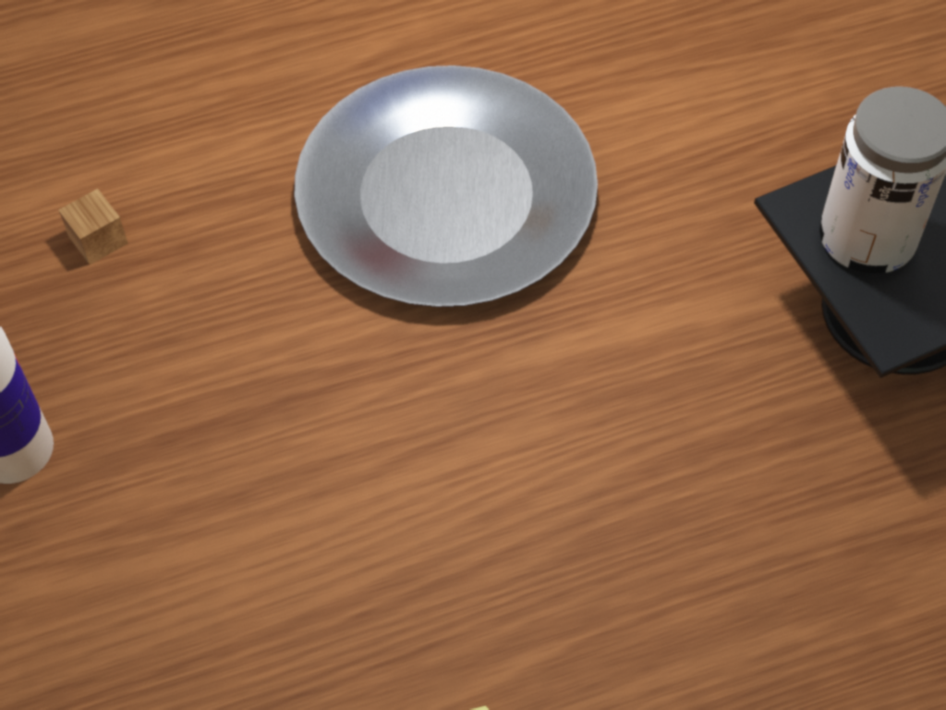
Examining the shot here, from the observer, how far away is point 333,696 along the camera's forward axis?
3.650 feet

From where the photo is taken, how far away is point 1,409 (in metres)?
1.123

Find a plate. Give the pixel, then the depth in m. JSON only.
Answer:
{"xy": [445, 185], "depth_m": 1.341}

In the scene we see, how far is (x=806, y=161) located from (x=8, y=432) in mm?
679

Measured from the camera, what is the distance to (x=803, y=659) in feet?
3.687

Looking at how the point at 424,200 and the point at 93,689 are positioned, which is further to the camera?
the point at 424,200

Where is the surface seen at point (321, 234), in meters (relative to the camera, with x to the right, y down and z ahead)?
(-0.122, -0.097, 1.298)

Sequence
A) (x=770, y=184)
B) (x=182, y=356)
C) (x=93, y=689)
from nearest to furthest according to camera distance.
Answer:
(x=93, y=689), (x=182, y=356), (x=770, y=184)

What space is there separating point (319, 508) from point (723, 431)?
1.013ft

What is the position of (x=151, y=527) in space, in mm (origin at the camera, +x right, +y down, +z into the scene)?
(-235, 126, 1182)

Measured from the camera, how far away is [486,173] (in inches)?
53.03

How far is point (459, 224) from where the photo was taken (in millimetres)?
1320

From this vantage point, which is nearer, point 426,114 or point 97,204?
point 97,204

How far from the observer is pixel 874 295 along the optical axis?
1162 millimetres

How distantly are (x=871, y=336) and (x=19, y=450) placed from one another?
2.021 feet

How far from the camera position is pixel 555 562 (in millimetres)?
1164

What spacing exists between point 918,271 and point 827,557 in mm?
218

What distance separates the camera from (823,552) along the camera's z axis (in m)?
1.167
